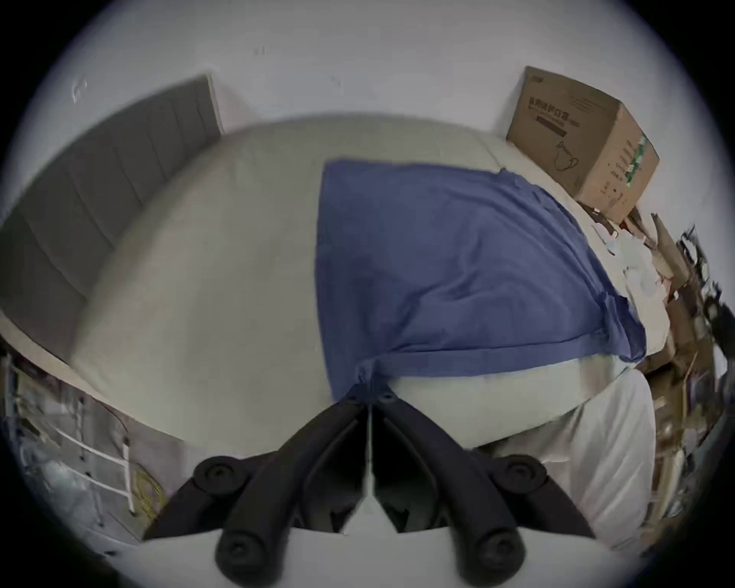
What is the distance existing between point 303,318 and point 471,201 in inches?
13.89

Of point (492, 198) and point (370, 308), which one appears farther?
point (492, 198)

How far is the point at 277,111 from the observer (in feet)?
2.381

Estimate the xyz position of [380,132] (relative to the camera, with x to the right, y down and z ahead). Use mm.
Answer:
(39, -508, 558)

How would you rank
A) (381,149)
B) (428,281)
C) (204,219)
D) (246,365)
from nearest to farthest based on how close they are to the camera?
(246,365)
(428,281)
(204,219)
(381,149)

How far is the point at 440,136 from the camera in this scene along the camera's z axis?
0.593 m

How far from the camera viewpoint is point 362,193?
34.2 cm

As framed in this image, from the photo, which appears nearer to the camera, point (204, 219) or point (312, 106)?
point (204, 219)

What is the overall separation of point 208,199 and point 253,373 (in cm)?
37.5

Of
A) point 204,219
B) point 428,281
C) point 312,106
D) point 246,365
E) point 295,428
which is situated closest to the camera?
point 295,428

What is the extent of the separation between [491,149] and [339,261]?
2.573 ft

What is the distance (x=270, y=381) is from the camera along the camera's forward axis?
7.44 inches

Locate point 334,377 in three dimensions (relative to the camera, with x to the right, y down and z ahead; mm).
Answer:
(-32, 79, 198)

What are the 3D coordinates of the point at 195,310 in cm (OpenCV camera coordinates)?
(-21.7, 1.9, 21.8)

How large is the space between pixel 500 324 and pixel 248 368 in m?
0.285

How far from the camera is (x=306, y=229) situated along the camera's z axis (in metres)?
0.294

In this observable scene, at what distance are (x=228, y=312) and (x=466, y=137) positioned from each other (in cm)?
94.5

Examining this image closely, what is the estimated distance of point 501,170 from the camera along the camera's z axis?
1.523 ft

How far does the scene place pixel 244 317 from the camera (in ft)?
0.722

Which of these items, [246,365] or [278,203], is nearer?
[246,365]

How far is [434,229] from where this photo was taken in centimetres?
30.2

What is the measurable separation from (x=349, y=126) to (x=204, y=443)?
0.849 m

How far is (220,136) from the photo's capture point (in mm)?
631
